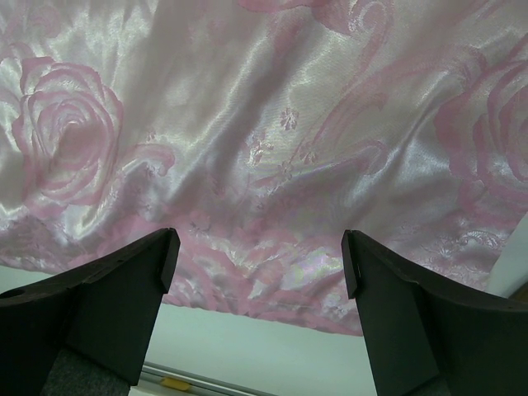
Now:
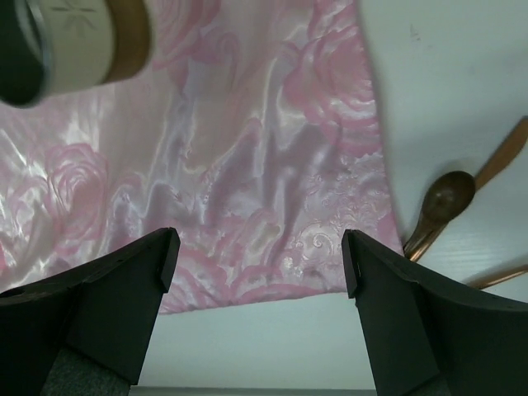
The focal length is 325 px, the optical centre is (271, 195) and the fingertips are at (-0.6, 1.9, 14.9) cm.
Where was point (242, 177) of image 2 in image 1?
[322, 199]
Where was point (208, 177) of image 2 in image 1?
[274, 184]
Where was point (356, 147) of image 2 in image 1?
[486, 215]
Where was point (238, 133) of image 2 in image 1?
[344, 149]
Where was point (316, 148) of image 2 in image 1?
[436, 199]
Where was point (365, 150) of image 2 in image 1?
[493, 222]
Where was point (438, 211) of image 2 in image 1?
out of view
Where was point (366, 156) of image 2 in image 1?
[491, 228]
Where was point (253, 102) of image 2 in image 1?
[385, 119]
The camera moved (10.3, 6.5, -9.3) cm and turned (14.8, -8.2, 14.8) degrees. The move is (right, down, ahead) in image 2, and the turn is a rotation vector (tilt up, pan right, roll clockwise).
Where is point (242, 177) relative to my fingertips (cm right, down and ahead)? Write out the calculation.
In image 1: (322, 199)
Lens distortion: small
Without the rotation = (322, 199) rotated by (-14.8, 8.2, -14.8) degrees = (384, 265)
Parallax in x = 384 - 242 = 142 px
Pixels from centre = 384 - 271 = 113 px
Depth = (focal length * move right - pixels from centre * move ahead) / parallax = (325 * 10.3 - 113 * (-9.3)) / 142 = (3347.5 - (-1050.9)) / 142 = 4398.4 / 142 = 31.0 cm
Right of the camera = (x - centre x) * depth / focal length = (242 - 271) * 31.0 / 325 = -2.8 cm
Down from the camera = (y - centre y) * depth / focal length = (177 - 195) * 31.0 / 325 = -1.7 cm
Offset = (right, down, depth) - fingertips = (-2.8, -1.7, 31.0) - (-0.6, 1.9, 14.9) = (-2.2, -3.6, 16.1) cm
Between the fingers? no
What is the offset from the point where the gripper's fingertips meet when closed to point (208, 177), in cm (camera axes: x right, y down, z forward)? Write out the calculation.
In image 1: (274, 184)
Lens distortion: small
Without the rotation = (274, 184) rotated by (-14.8, 8.2, -14.8) degrees = (329, 262)
Parallax in x = 329 - 208 = 121 px
Pixels from centre = 329 - 271 = 58 px
Depth = (focal length * move right - pixels from centre * move ahead) / parallax = (325 * 10.3 - 58 * (-9.3)) / 121 = (3347.5 - (-539.4)) / 121 = 3886.9 / 121 = 32.1 cm
Right of the camera = (x - centre x) * depth / focal length = (208 - 271) * 32.1 / 325 = -6.2 cm
Down from the camera = (y - centre y) * depth / focal length = (177 - 195) * 32.1 / 325 = -1.8 cm
Offset = (right, down, depth) - fingertips = (-6.2, -1.8, 32.1) - (-0.6, 1.9, 14.9) = (-5.6, -3.7, 17.2) cm
Between the fingers? no
